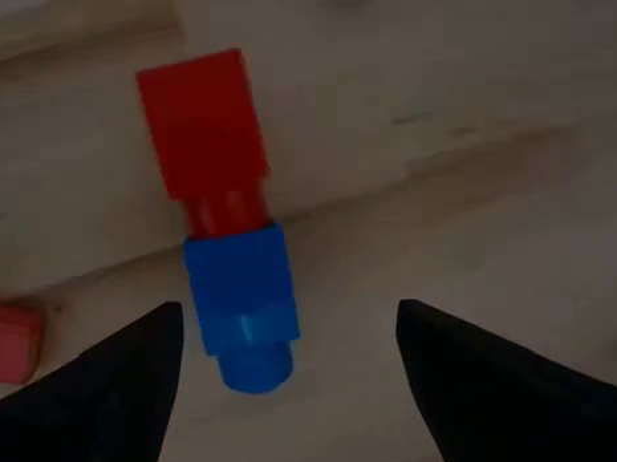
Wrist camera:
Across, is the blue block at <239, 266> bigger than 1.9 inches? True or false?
false
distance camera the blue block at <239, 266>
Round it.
approximately 13 centimetres
